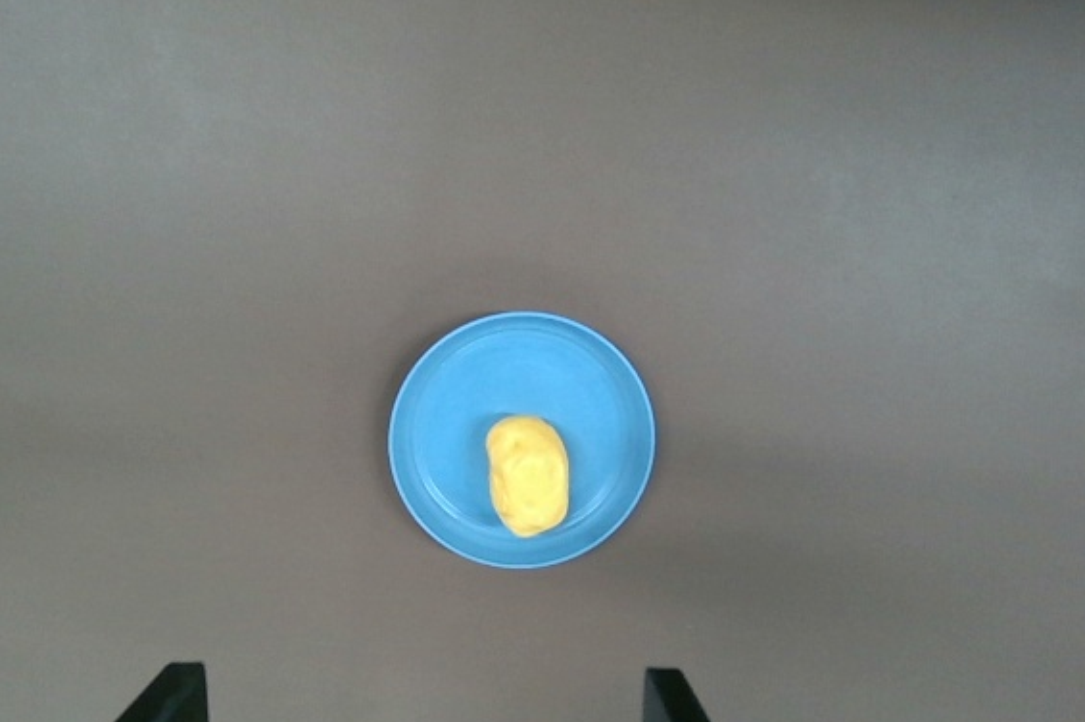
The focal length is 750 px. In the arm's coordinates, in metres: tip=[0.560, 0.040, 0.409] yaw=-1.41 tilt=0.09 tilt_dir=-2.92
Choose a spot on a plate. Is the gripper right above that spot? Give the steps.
Plate: pixel (438, 400)
Spot straight below the gripper: (457, 385)
Error right in the image ≈ -0.015 m
Error up in the image ≈ -0.011 m
Image right, in the arm's axes = (cos(yaw), sin(yaw)) = (cos(-1.41), sin(-1.41)) = (0.160, -0.987)
Image up, in the arm's axes = (-sin(yaw), cos(yaw)) = (0.987, 0.160)
Move = error right × image right + error up × image up = -0.015 × (0.160, -0.987) + (-0.011) × (0.987, 0.160) = (-0.013, 0.013) m
Goal = tip + move = (0.560, 0.040) + (-0.013, 0.013) = (0.547, 0.053) m
Length of the move = √((-0.013)² + 0.013²) = 0.018 m
Lined up (within 0.02 m)? 0.018 < 0.02, so yes
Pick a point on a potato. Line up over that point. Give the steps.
Potato: pixel (527, 473)
Spot straight below the gripper: (457, 385)
Error right in the image ≈ 0.048 m
Error up in the image ≈ -0.057 m
Image right, in the arm's axes = (cos(yaw), sin(yaw)) = (cos(-1.41), sin(-1.41)) = (0.160, -0.987)
Image up, in the arm's axes = (-sin(yaw), cos(yaw)) = (0.987, 0.160)
Move = error right × image right + error up × image up = 0.048 × (0.160, -0.987) + (-0.057) × (0.987, 0.160) = (-0.049, -0.056) m
Goal = tip + move = (0.560, 0.040) + (-0.049, -0.056) = (0.511, -0.016) m
Length of the move = √((-0.049)² + (-0.056)²) = 0.074 m
Lined up before moving (within 0.02 m)? 0.074 ≥ 0.02, so no
